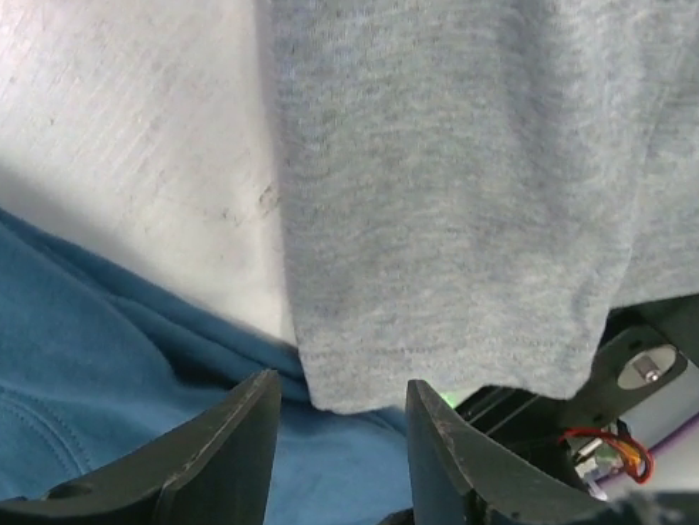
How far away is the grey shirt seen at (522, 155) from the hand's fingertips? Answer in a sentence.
It's 8.2 cm.
